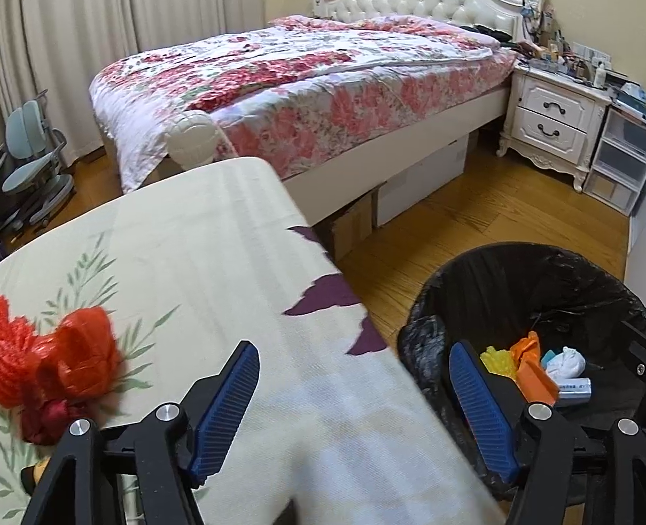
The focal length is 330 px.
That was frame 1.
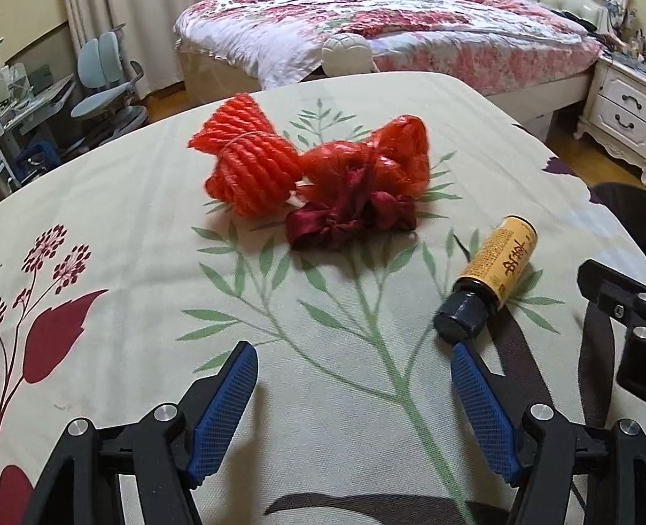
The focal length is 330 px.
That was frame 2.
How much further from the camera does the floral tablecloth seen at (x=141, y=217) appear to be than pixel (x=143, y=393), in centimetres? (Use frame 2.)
8.1 cm.
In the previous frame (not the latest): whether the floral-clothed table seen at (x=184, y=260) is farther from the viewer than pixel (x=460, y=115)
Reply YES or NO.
NO.
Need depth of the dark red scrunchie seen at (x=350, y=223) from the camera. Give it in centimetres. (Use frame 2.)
14.8 cm.
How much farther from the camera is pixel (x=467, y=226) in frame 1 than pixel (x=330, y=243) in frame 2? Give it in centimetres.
104.4 cm.
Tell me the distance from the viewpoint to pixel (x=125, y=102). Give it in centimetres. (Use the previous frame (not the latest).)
76.8 cm.
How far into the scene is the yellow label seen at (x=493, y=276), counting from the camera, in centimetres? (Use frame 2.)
12.1 cm.
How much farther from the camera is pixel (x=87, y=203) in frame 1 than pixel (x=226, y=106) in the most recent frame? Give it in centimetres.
150.3 cm.
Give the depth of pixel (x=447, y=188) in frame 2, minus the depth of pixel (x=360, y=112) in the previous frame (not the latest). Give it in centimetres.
-57.7 cm.
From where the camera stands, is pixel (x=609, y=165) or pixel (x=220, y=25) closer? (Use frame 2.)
Pixel (x=220, y=25).
